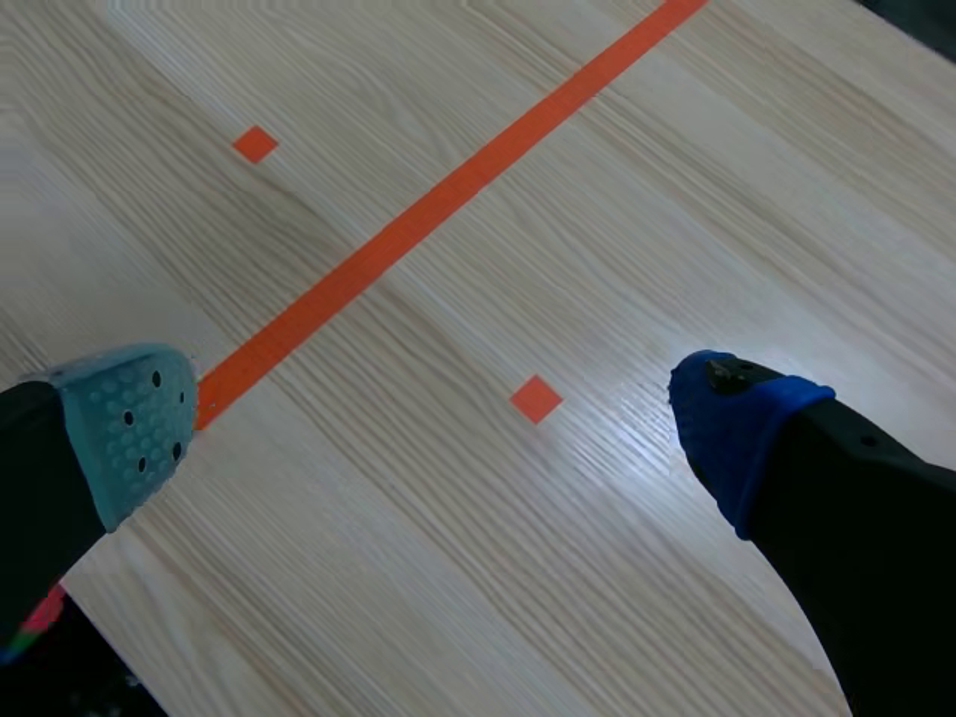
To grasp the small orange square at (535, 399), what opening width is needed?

1.9 centimetres

